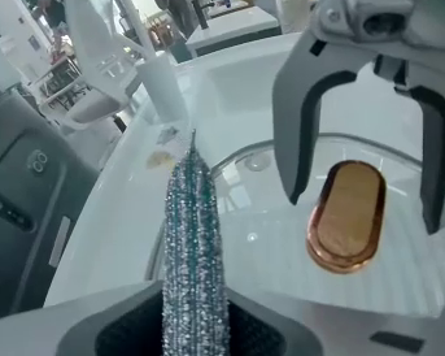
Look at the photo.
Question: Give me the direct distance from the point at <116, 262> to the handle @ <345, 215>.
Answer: Approx. 7.9 inches

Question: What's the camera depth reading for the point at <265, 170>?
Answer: Approx. 10.0 inches

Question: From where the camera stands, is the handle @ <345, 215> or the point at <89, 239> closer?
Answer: The handle @ <345, 215>

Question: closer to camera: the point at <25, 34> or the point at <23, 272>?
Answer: The point at <23, 272>

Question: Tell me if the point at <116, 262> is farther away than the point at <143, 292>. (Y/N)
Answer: Y

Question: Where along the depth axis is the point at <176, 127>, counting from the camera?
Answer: Approx. 12.9 inches

